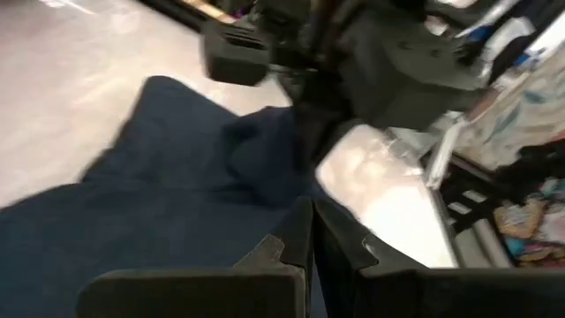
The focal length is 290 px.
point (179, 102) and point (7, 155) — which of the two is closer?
point (7, 155)

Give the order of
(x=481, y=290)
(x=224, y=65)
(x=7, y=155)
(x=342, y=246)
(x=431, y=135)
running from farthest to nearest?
1. (x=431, y=135)
2. (x=7, y=155)
3. (x=224, y=65)
4. (x=342, y=246)
5. (x=481, y=290)

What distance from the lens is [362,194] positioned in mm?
392

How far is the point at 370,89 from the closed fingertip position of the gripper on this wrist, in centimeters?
7.1

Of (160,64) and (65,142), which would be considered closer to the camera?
(65,142)

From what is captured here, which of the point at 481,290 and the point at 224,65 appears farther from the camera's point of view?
the point at 224,65

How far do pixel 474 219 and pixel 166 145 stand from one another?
69.3cm

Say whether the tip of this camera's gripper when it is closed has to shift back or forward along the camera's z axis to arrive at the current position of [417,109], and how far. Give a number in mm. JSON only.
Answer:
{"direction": "forward", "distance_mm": 29}

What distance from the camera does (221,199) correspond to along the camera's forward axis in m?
0.271

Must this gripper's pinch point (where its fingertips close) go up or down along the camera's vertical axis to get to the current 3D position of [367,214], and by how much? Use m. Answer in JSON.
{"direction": "down", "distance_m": 0.049}

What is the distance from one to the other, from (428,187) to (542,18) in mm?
305

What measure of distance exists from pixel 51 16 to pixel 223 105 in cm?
23.6

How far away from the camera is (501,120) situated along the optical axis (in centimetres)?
256.1

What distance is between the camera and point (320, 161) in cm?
23.0

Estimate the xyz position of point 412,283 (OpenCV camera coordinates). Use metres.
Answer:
(0.017, 0.016, 0.037)

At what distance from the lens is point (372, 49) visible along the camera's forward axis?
14.2 cm

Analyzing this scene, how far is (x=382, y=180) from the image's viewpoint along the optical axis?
1.441 ft

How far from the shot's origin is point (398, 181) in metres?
0.458

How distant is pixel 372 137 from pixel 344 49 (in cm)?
39.3

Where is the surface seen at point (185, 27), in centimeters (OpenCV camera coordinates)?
(-17.9, -24.1, 51.1)

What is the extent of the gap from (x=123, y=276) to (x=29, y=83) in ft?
1.104

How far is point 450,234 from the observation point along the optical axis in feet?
1.348

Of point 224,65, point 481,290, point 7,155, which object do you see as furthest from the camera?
point 7,155

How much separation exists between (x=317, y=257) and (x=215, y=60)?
111mm

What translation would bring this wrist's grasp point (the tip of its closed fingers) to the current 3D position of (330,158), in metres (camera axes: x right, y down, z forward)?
(0.056, -0.024, 0.308)

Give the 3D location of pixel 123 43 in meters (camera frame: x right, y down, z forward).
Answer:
(-0.222, -0.162, 0.389)

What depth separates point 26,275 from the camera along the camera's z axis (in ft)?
0.555
